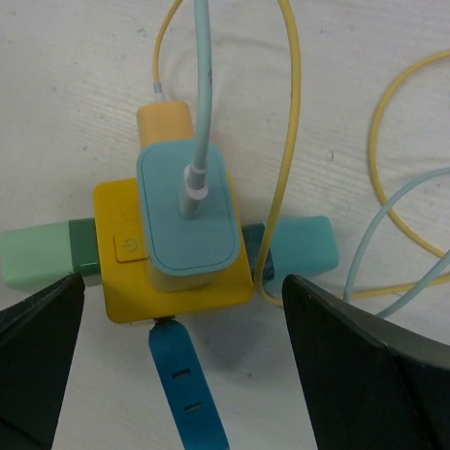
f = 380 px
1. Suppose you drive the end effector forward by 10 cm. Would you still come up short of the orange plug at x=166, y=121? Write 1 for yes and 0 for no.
0
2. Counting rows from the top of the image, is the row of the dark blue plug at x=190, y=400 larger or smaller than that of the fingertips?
The row number is larger for the dark blue plug at x=190, y=400.
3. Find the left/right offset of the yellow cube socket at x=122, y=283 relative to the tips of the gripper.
Taken left-right from the claw, the yellow cube socket at x=122, y=283 is located 2.4 cm to the left.
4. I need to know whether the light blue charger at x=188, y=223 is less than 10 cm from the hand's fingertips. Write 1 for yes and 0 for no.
1
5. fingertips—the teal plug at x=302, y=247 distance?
Distance from the fingertips to the teal plug at x=302, y=247: 5.9 cm.
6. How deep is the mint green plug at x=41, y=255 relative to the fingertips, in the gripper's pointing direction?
The approach-axis offset between the TCP and the mint green plug at x=41, y=255 is 1.8 cm.
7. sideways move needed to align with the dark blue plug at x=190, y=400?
The horizontal offset in the image from the tool tip to the dark blue plug at x=190, y=400 is 0.3 cm to the right.
